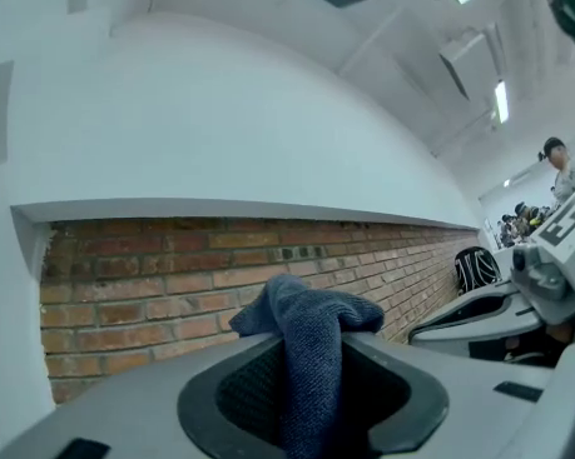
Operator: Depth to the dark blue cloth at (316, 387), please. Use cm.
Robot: 7.9 cm
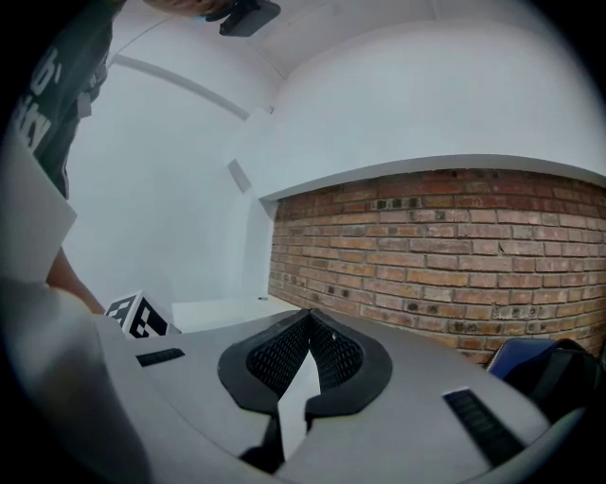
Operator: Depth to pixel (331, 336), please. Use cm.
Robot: 8.0 cm
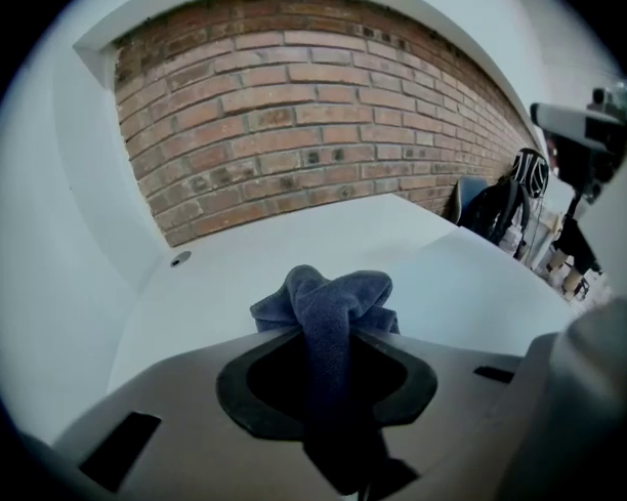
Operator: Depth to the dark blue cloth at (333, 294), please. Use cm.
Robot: 10.9 cm
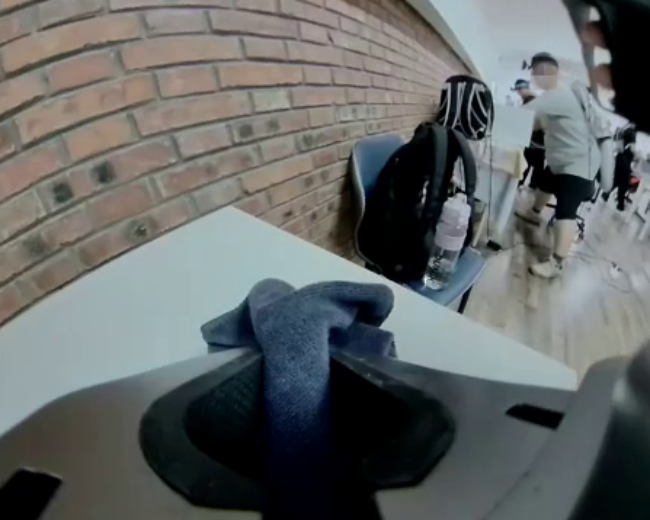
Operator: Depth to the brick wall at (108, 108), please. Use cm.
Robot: 19.2 cm
